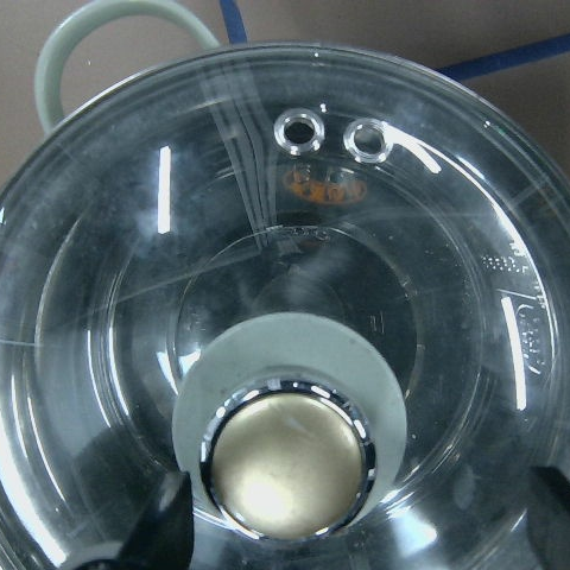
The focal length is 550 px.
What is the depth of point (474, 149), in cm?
18.7
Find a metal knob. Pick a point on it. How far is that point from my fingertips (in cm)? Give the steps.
Where the fingertips would meet: at (355, 484), depth: about 16.0 cm
Metal knob: at (290, 461), depth: about 13.8 cm
Ahead = object depth - fingertip depth = 13.8 - 16.0 = -2.2 cm
Right of the fingertips: about -1.8 cm
Down from the fingertips: about -1.4 cm
Total distance = sqrt(ahead^2 + right^2 + down^2) = sqrt((-2.2)^2 + (-1.8)^2 + (-1.4)^2) = 3.2 cm
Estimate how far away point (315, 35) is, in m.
0.310
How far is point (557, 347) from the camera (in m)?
0.199
